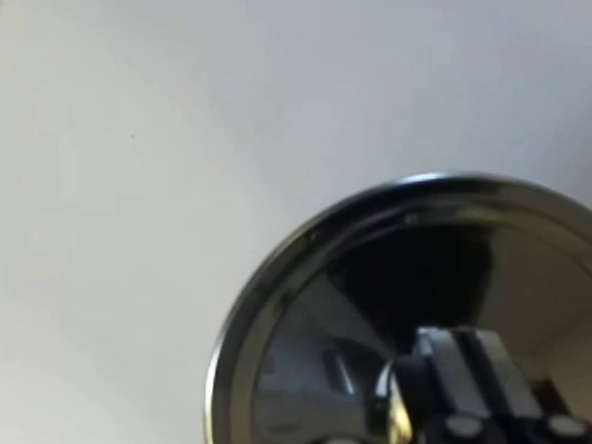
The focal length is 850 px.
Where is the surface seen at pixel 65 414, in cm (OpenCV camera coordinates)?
(-7.4, 6.2, 27.1)

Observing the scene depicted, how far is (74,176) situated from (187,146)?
3.8 cm

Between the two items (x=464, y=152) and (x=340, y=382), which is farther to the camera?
(x=464, y=152)

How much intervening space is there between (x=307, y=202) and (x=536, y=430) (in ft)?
0.47

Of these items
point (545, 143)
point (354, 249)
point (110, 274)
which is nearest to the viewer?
point (354, 249)

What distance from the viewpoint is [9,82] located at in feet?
0.92

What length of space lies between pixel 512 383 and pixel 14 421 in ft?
0.61

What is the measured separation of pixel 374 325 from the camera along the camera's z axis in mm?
187

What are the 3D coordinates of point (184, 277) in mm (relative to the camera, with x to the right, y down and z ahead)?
(-35, 18, 266)

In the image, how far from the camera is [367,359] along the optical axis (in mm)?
187

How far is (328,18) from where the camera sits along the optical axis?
263mm

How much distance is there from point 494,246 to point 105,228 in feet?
0.44

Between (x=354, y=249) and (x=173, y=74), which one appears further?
(x=173, y=74)

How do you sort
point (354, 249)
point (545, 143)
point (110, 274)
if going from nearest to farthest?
1. point (354, 249)
2. point (545, 143)
3. point (110, 274)

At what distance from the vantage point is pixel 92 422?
0.883 ft

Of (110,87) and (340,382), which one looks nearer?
(340,382)

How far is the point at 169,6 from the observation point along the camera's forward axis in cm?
27.2

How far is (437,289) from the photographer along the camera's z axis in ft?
0.61

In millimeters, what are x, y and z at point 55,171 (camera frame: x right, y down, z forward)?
(-77, -16, 276)

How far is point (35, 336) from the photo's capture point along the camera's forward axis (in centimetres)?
27.4

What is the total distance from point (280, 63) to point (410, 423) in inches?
5.72

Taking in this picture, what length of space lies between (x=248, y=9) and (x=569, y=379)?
0.489ft

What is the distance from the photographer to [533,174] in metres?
0.25
